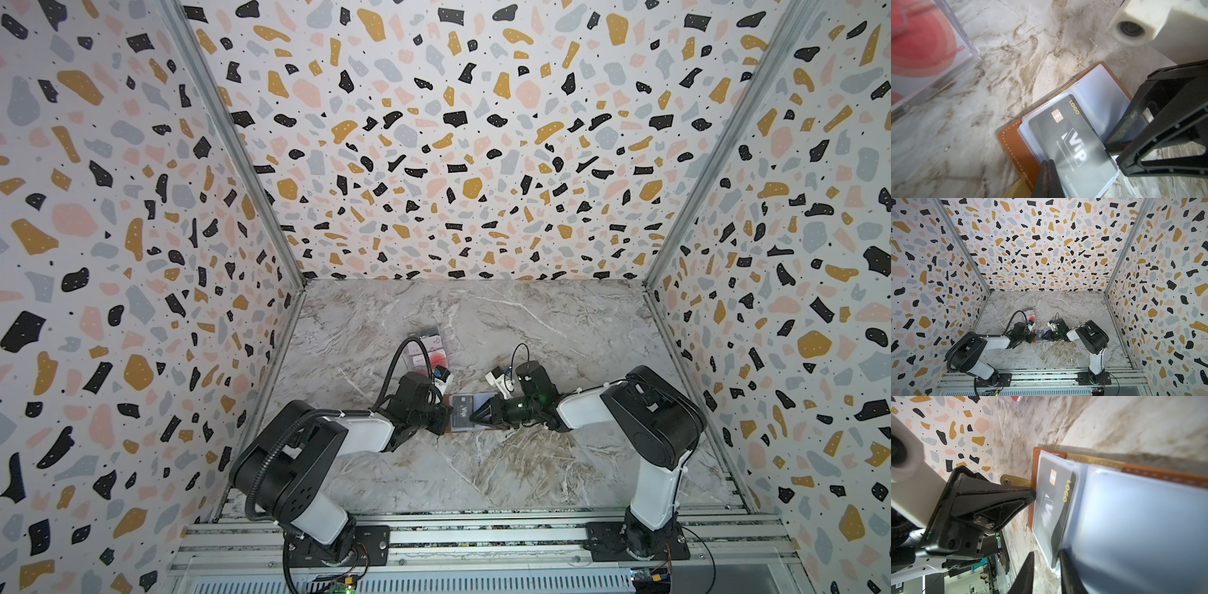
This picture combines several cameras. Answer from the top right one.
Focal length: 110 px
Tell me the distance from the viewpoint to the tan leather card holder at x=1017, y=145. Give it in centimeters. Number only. 9.9
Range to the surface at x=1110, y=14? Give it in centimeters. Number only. 19.7
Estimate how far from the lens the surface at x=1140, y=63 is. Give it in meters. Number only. 0.182
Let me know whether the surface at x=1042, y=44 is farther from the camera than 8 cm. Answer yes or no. Yes.
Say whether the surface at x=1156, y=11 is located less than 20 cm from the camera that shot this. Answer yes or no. Yes.
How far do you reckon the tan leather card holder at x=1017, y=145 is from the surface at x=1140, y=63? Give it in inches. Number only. 8.6
